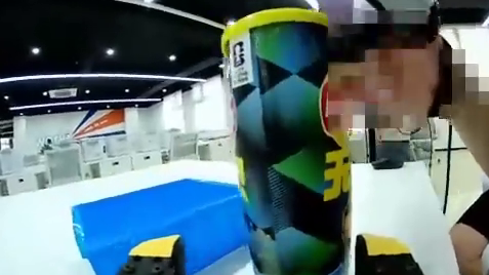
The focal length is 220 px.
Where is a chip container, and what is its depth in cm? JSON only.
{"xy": [288, 172], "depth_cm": 9.7}
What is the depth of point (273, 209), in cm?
10.0
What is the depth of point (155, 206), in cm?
31.2
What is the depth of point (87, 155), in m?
1.629
